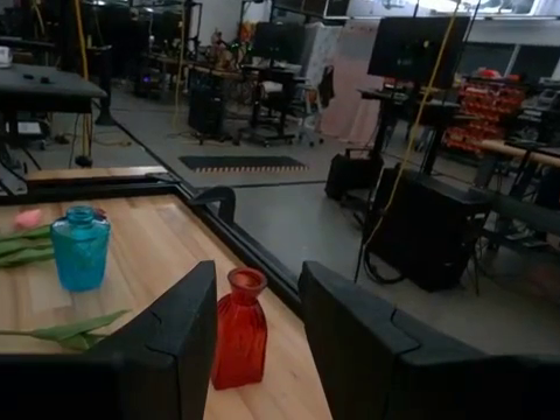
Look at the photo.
[request] Which of the leaf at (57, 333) or the blue vase sits with a smaller gap to the image's upper border?
[reply] the blue vase
[request] To centre the blue vase in the photo, should the blue vase be slid left or right, as seen from the camera?
[reply] right
